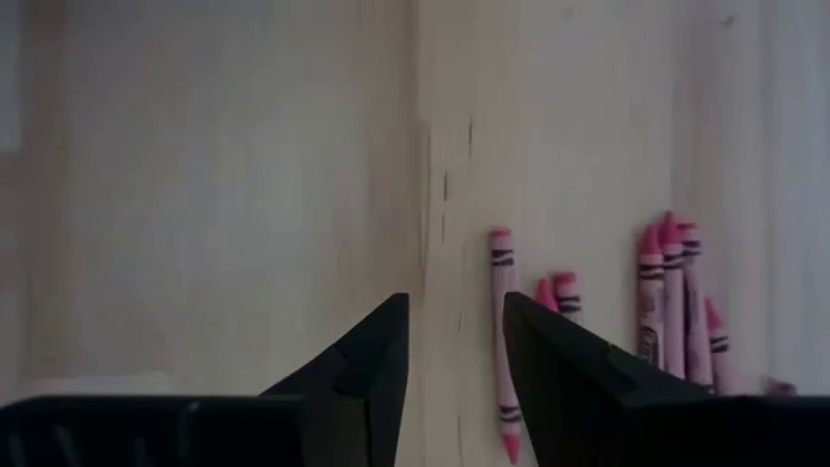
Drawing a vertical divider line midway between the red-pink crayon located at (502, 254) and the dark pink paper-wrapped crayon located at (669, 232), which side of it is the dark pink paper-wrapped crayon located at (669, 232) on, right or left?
right
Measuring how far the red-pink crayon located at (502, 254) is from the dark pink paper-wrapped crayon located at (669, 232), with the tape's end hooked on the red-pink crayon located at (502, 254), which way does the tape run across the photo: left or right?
right
